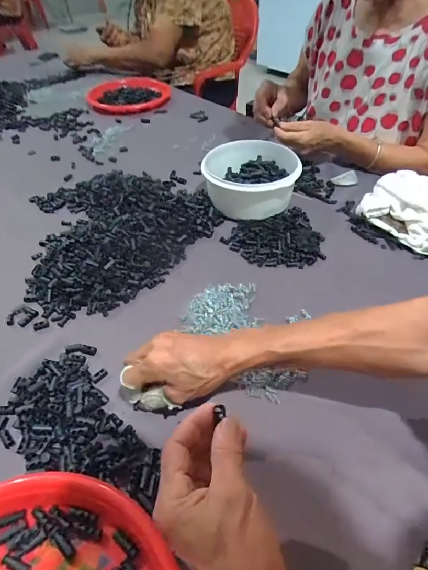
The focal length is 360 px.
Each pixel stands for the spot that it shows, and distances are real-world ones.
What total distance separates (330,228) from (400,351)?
33.7 centimetres

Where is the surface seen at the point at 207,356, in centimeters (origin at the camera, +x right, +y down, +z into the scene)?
(-0.6, 6.8, 33.6)

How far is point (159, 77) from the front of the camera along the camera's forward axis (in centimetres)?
127.0

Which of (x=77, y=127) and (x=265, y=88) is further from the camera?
(x=77, y=127)

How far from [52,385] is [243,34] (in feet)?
5.401

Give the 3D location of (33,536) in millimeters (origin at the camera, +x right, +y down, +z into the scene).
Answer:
(-151, 211, 297)

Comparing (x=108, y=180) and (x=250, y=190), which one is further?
(x=108, y=180)

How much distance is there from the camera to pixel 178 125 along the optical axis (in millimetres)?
897

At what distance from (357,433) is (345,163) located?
0.555 metres

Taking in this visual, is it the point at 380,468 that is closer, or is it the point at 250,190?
the point at 380,468

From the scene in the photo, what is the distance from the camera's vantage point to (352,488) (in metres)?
0.323

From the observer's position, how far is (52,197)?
2.143 feet

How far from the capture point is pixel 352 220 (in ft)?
1.965

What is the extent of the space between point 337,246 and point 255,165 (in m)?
0.210

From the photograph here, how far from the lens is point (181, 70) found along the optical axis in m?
1.224

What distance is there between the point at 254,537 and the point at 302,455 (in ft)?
0.537

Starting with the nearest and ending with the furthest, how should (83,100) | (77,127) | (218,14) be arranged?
(77,127)
(83,100)
(218,14)

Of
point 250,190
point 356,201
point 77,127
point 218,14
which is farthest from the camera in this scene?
point 218,14

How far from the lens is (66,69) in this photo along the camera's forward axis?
3.866 ft

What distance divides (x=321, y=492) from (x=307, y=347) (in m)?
0.134

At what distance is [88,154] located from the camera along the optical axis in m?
0.794

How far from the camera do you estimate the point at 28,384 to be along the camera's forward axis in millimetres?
390

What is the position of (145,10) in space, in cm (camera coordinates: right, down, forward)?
(-22.4, -89.4, 115.5)
